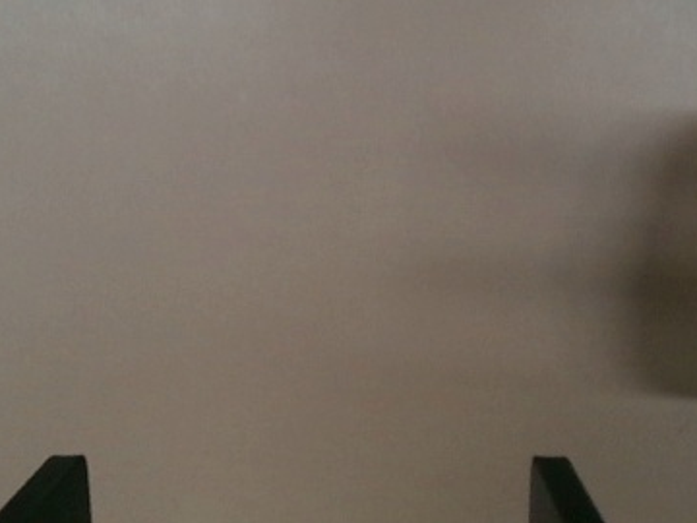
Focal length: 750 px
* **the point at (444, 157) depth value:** 24.4 inches.
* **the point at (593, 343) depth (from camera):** 25.8 inches.
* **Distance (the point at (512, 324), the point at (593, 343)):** 2.9 inches.
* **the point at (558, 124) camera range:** 24.0 inches.
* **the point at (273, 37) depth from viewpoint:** 23.5 inches.
